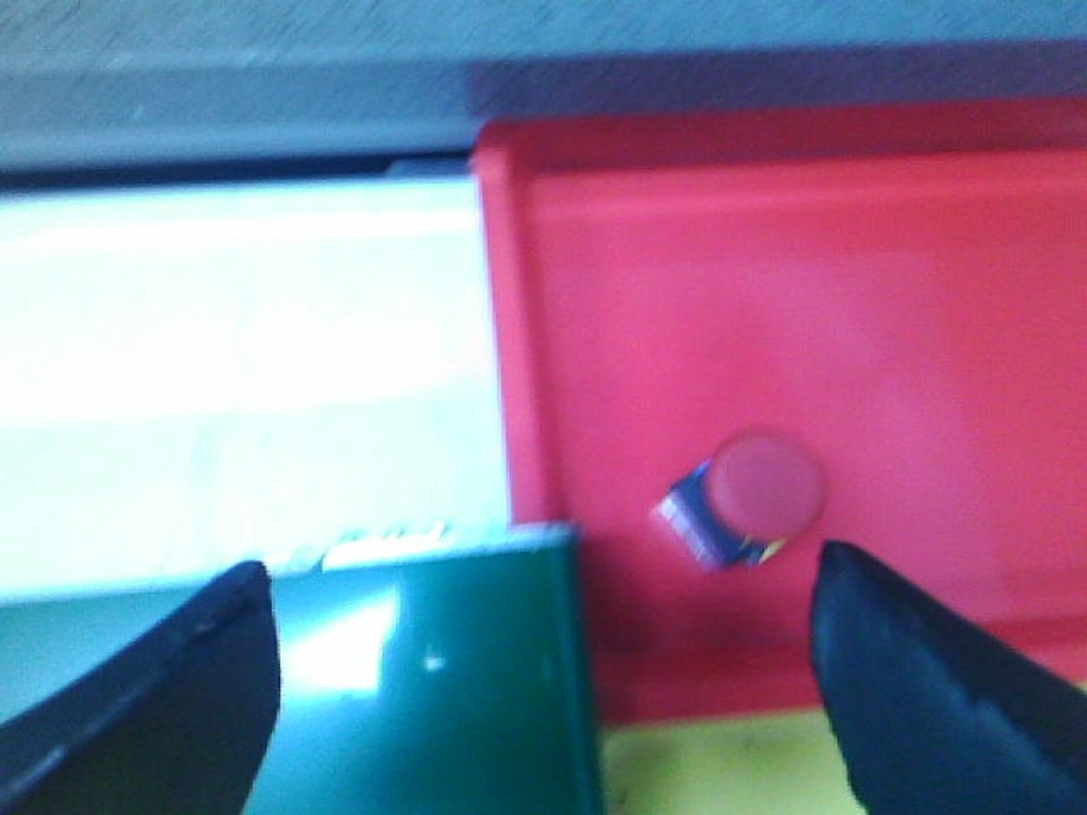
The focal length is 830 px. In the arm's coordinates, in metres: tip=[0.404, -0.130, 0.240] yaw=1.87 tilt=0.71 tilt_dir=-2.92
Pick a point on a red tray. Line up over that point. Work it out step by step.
Red tray: pixel (858, 279)
Spot straight below the gripper: (526, 660)
Error right in the picture ~ 0.151 m
Error up in the picture ~ 0.162 m
Picture right, in the arm's axes = (cos(yaw), sin(yaw)) = (cos(1.87), sin(1.87)) = (-0.295, 0.956)
Picture up, in the arm's axes = (-sin(yaw), cos(yaw)) = (-0.956, -0.295)
Move = error right * picture right + error up * picture up = 0.151 * (-0.295, 0.956) + 0.162 * (-0.956, -0.295) = (-0.199, 0.097) m
New position = tip + move = (0.404, -0.130) + (-0.199, 0.097) = (0.205, -0.033) m
Length of the move = sqrt((-0.199)**2 + 0.097**2) = 0.221 m
Lined up to begin with (within 0.02 m)? 0.221 >= 0.02, so no
